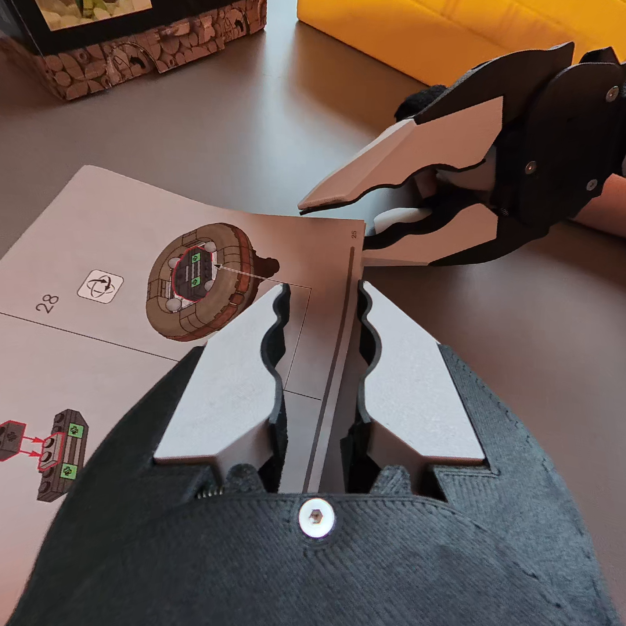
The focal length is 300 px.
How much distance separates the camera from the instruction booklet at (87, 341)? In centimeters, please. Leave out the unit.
14.3

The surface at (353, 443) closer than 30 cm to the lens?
Yes.

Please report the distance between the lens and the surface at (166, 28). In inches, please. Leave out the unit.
8.2

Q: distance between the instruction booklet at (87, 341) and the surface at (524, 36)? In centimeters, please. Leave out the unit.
37.5

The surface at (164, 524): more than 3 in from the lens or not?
No.

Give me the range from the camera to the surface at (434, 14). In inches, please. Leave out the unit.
9.6

